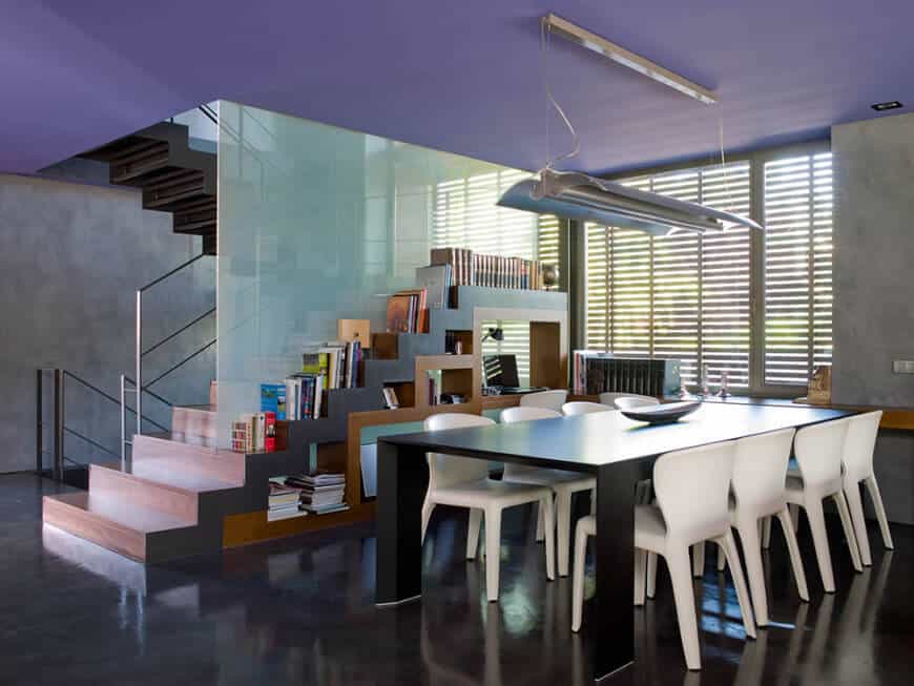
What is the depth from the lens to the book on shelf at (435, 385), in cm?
603.9
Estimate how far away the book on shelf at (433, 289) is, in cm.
612.1
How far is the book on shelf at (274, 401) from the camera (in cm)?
506.6
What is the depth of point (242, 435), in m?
4.992
